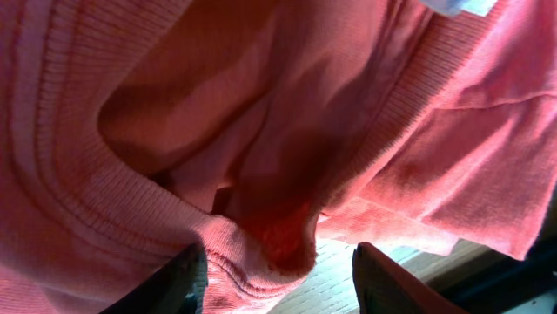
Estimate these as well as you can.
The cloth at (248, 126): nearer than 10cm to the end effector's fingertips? yes
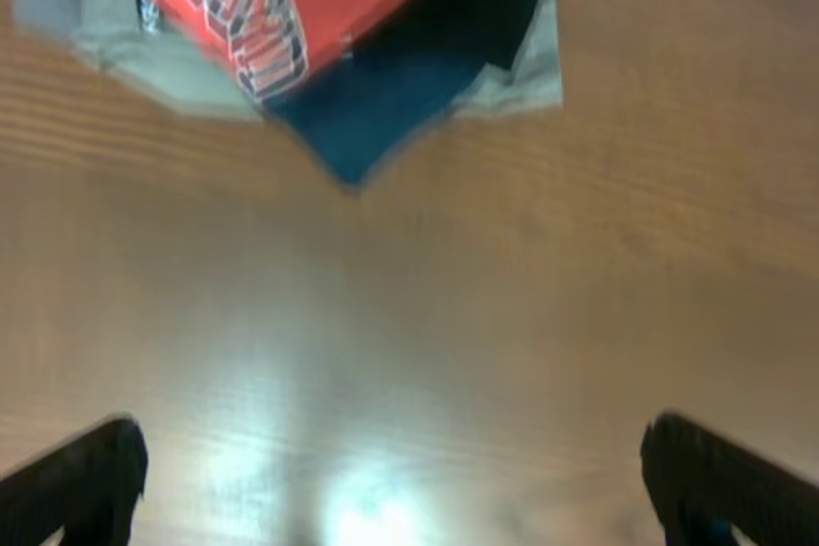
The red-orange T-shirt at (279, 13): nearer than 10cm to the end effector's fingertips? no
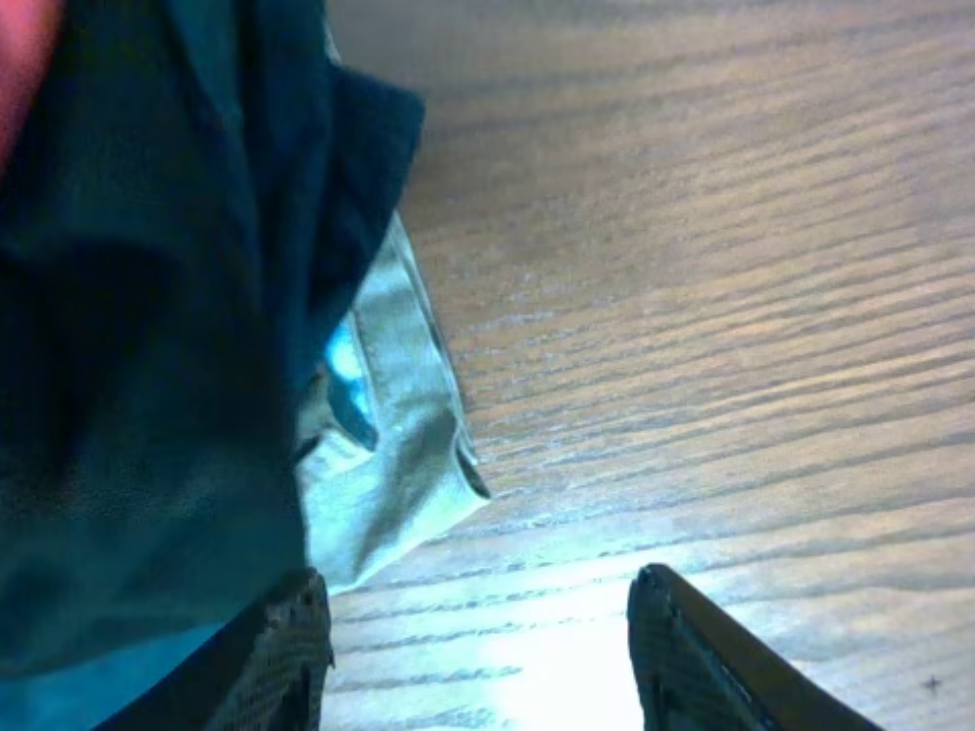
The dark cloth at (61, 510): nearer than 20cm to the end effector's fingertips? yes
